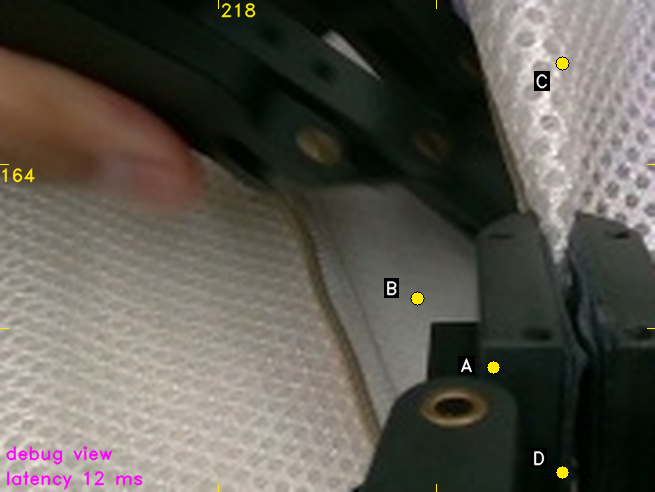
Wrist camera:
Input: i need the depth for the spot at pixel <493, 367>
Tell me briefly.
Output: Somewhere near 7cm.
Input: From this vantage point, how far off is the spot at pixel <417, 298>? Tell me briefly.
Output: Approximately 19cm.
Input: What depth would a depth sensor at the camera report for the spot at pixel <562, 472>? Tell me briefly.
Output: About 7cm from the camera.
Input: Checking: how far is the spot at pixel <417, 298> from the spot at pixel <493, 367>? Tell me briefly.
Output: Looks like 12cm.
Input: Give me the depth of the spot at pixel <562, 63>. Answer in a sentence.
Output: It's about 11cm away.
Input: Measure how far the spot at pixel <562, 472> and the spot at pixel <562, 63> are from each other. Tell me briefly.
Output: Roughly 6cm.
